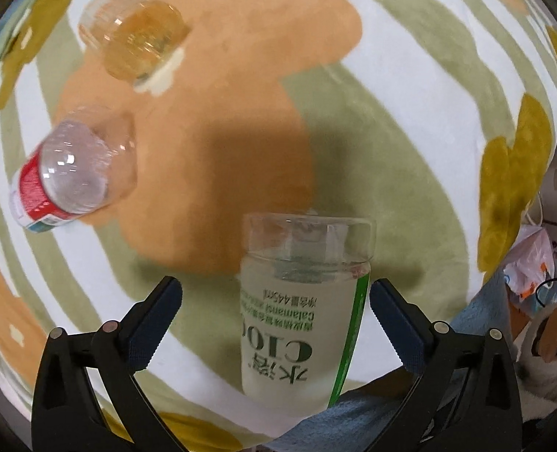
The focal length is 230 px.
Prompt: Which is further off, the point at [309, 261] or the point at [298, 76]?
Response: the point at [298, 76]

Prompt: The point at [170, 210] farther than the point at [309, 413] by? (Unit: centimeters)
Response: approx. 3.2 cm

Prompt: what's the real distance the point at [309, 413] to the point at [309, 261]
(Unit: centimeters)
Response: approx. 7.8 cm

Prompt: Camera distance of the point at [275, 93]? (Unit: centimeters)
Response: approx. 10.2 cm

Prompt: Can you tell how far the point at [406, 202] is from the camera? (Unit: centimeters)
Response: approx. 10.7 cm

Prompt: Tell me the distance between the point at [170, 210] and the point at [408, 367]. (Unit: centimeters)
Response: approx. 13.4 cm

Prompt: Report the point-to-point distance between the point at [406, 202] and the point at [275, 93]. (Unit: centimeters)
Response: approx. 8.8 cm

